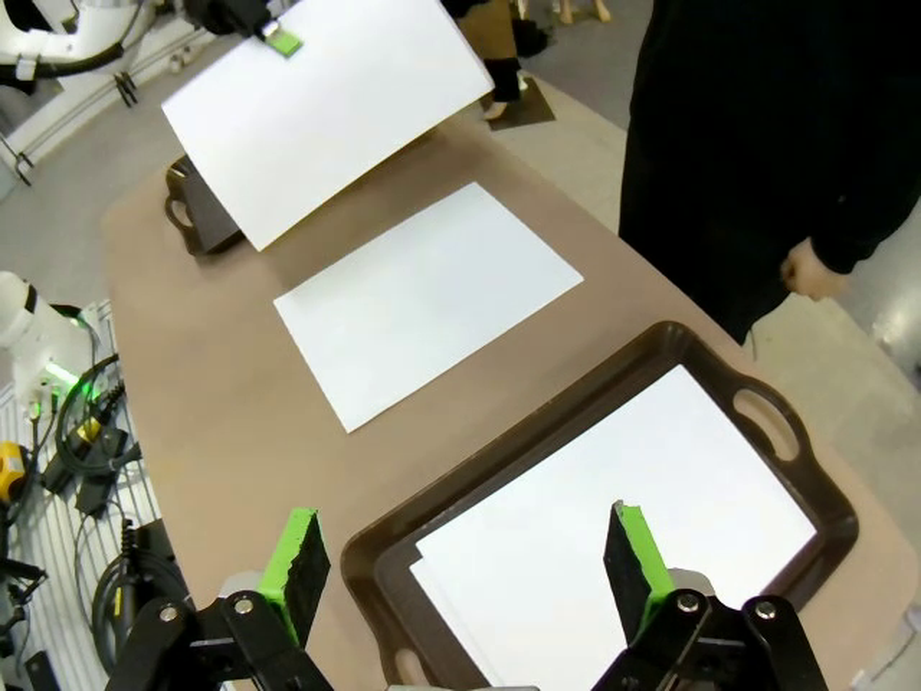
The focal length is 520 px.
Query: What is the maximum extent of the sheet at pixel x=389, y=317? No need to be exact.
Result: That's around 29 cm.
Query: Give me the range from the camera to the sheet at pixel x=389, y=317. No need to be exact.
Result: It's roughly 56 cm from the lens.
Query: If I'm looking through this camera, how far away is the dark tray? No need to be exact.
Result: The depth is 40 cm.
